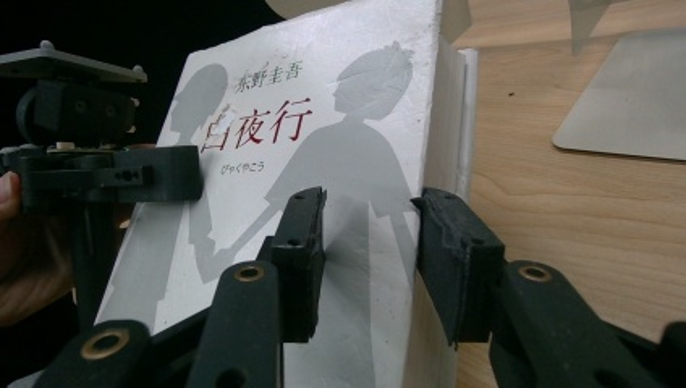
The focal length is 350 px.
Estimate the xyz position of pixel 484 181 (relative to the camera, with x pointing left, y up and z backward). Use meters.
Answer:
(-0.086, 0.007, -0.213)

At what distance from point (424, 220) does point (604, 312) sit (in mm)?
103

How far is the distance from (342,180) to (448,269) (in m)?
0.04

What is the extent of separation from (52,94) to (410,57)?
19.5 centimetres

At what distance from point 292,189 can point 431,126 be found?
0.05 m

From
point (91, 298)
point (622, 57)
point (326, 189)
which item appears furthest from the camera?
point (622, 57)

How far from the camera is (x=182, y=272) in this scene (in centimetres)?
13.7

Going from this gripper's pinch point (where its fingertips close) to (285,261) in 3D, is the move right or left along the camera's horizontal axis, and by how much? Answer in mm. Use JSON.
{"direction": "left", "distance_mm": 20}

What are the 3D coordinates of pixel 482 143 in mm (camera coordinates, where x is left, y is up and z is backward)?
(-96, 35, -240)

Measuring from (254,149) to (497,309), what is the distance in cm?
10.2

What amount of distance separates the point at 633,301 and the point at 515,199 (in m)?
0.07

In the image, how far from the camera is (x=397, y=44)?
0.376 feet

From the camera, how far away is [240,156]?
0.457 feet

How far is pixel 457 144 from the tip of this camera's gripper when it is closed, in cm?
4.2

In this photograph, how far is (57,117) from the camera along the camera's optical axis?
18.9cm

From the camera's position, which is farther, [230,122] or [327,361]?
[230,122]

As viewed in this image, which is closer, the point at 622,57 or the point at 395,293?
the point at 395,293

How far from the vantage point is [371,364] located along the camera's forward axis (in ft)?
0.28

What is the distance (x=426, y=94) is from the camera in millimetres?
100

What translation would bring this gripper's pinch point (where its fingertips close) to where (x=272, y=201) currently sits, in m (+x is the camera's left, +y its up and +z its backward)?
(0.032, 0.004, -0.004)

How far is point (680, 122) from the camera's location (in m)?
0.18

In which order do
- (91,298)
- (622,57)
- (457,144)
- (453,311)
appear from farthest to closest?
(622,57) > (91,298) > (457,144) > (453,311)

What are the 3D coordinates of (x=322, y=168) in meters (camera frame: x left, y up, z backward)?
(0.006, 0.008, -0.110)

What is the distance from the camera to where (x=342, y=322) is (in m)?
0.09

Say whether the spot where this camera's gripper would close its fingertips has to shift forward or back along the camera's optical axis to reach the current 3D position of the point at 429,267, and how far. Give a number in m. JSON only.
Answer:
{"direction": "back", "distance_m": 0.028}

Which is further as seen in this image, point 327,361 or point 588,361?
point 327,361

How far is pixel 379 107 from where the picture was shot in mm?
107
